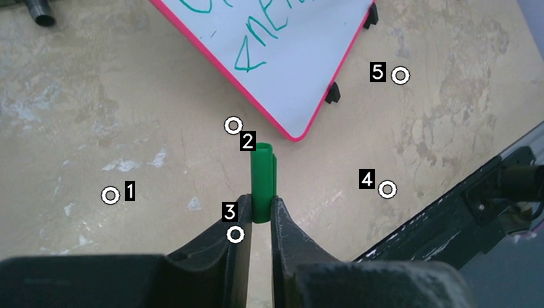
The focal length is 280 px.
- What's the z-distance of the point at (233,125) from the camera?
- 36.6 cm
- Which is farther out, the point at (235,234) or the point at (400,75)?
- The point at (400,75)
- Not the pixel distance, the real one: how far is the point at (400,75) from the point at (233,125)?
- 30.0 cm
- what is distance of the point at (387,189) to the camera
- 43.1 cm
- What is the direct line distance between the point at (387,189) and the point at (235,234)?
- 38.8 cm
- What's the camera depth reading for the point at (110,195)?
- 31.2 cm
